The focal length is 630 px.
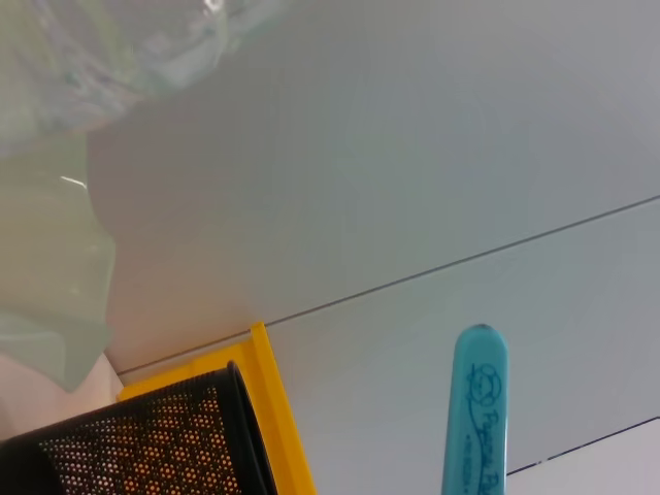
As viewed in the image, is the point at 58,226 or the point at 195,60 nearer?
the point at 58,226

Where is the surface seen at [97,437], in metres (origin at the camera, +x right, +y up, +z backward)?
(-0.088, -0.073, -0.247)

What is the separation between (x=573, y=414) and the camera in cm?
75.9

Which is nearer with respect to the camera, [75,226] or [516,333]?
[75,226]

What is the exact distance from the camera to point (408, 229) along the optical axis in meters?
0.500

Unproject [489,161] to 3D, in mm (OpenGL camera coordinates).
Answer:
(127, 68, -480)

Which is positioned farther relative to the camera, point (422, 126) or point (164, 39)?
point (422, 126)

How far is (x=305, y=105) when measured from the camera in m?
0.409

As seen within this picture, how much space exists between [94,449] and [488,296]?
0.414 metres

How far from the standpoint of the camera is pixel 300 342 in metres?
0.545

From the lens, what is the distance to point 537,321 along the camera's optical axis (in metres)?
0.624

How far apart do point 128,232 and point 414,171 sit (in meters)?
0.209

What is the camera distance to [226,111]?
1.300ft

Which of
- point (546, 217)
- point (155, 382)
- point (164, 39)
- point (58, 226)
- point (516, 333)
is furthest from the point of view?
point (516, 333)

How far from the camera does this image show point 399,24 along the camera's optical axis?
1.288 feet

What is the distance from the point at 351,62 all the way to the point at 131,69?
0.134 meters

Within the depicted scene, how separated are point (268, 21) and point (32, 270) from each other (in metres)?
0.193

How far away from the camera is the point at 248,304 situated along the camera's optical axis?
0.501m

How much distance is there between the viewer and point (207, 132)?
15.78 inches

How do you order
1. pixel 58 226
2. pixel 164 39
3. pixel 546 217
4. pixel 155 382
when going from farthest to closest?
1. pixel 546 217
2. pixel 155 382
3. pixel 164 39
4. pixel 58 226

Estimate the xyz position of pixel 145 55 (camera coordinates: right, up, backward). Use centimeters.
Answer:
(-10.0, 11.1, -36.0)

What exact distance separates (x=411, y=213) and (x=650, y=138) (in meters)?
0.205

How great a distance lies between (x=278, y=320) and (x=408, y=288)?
11.6 centimetres
